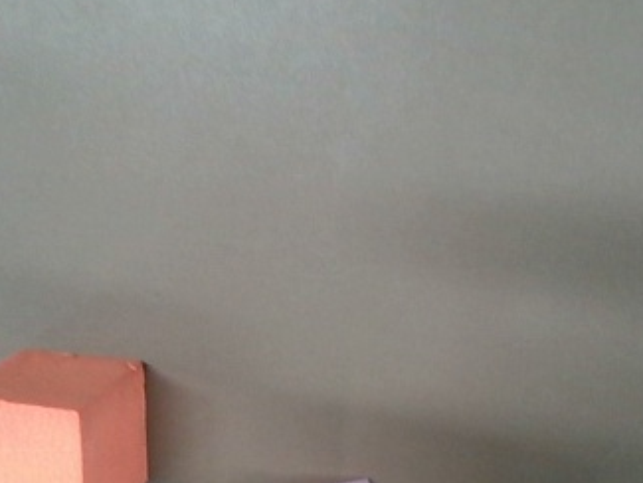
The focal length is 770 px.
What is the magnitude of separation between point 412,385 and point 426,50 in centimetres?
13.1

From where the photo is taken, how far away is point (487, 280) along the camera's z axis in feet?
0.99

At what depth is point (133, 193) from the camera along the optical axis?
321 mm

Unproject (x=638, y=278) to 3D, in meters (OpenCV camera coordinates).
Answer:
(0.121, 0.014, 0.293)

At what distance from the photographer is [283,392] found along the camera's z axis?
0.33 m

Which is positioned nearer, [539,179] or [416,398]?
[539,179]

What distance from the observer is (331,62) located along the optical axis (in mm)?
300

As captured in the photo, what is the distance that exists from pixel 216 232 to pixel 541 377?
144 mm

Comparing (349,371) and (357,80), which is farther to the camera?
(349,371)

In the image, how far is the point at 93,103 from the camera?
317 mm

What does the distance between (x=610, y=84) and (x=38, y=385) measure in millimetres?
245

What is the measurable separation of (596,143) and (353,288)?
107 mm

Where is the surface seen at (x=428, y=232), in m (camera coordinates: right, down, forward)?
(0.042, -0.003, 0.304)

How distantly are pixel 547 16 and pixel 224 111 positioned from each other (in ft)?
0.41

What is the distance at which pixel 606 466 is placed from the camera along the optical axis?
30.7 centimetres

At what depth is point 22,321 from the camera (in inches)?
13.39

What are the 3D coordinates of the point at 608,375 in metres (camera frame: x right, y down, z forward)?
(0.114, 0.053, 0.301)

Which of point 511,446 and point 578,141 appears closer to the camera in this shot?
point 578,141

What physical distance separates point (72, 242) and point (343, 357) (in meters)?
0.13

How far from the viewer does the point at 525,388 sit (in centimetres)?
30.8

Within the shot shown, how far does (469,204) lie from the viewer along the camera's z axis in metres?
0.30
